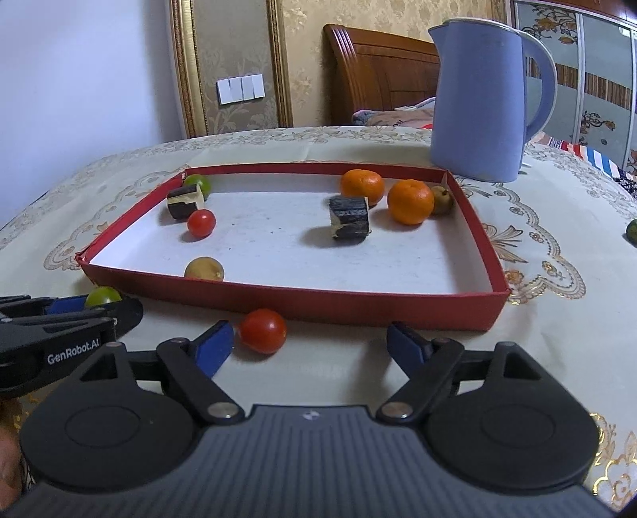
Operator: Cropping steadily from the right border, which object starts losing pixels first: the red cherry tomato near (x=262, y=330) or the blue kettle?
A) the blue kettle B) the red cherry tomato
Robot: A
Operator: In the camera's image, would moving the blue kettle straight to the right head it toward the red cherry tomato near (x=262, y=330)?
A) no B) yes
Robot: A
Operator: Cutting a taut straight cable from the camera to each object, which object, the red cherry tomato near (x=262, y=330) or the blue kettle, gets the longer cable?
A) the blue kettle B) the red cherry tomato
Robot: A
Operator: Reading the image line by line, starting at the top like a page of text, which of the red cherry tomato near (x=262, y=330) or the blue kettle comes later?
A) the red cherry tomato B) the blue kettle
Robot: A
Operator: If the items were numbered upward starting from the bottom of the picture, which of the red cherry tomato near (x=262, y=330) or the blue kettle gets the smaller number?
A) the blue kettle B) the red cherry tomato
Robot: B
